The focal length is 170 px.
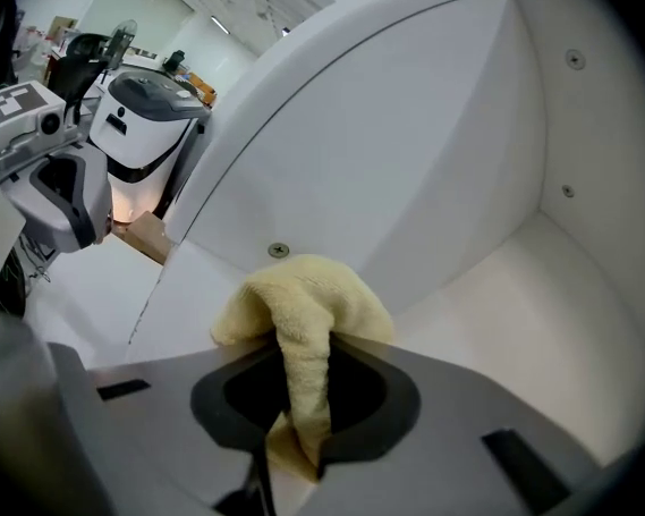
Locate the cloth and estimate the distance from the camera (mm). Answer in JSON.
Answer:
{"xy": [304, 305], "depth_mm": 79}

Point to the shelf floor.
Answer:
[514,305]

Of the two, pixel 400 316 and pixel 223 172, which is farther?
pixel 400 316

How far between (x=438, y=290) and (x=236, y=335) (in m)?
0.225

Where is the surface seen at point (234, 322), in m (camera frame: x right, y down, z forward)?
(-0.054, 0.040, 0.094)

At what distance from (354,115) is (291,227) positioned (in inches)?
2.80

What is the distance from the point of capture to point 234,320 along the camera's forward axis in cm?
9.4

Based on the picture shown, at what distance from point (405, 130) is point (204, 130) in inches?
56.79

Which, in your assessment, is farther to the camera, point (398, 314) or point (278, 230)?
point (398, 314)

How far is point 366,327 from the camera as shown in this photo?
0.098 meters

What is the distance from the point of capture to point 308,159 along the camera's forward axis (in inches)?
3.11

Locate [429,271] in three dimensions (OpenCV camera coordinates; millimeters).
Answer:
(111, 15, 164)

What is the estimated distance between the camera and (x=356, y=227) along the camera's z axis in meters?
0.112

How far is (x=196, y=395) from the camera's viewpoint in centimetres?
3.5

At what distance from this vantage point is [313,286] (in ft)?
0.282

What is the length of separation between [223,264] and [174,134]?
1.085 m

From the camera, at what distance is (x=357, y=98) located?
6.1cm

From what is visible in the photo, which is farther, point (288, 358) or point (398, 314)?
point (398, 314)

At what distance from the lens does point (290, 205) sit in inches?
3.73
